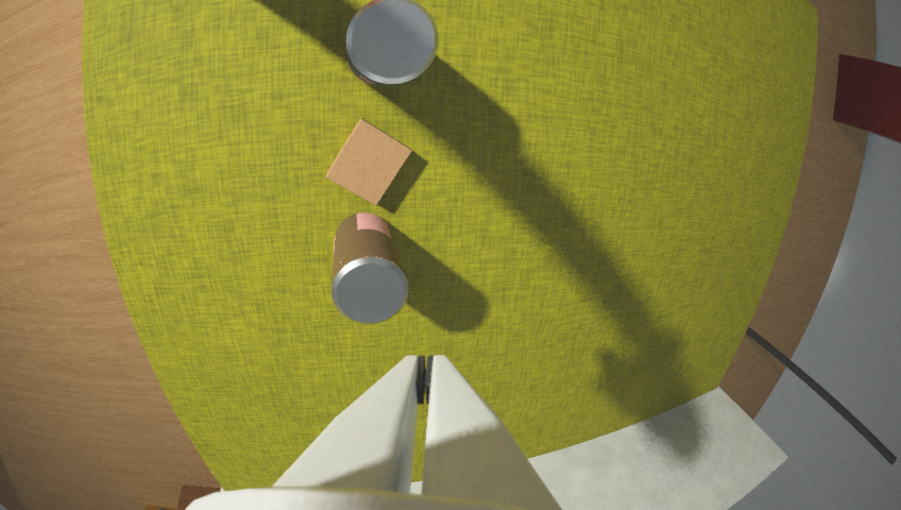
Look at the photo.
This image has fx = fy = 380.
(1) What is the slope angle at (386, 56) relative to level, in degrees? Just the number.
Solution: 0
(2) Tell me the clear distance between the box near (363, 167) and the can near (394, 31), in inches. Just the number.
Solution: 1.4
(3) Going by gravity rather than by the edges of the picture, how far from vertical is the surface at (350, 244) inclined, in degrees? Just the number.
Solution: 0
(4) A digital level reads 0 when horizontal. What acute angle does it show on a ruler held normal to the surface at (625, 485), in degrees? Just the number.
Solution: 0
